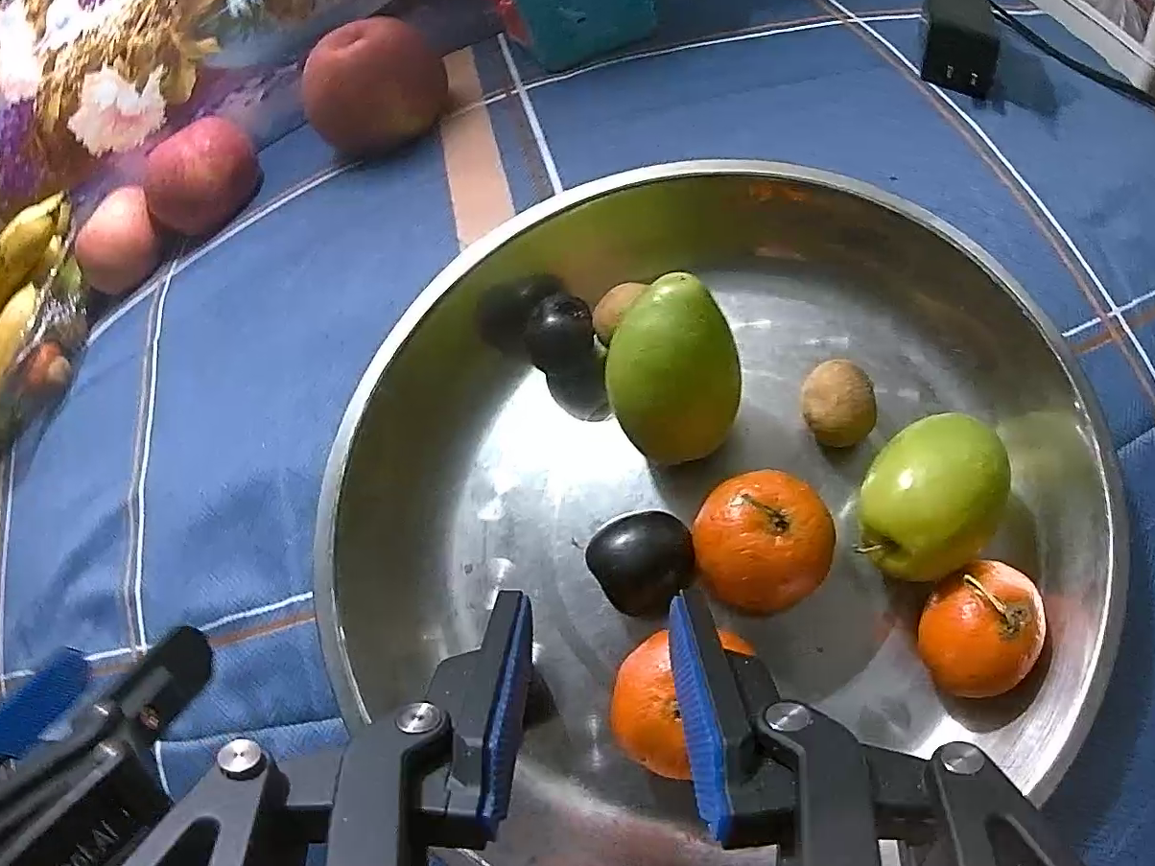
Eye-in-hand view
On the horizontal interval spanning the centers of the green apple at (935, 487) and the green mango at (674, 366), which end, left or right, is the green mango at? left
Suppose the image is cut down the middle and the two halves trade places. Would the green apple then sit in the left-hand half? yes
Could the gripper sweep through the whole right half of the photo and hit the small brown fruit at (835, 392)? yes
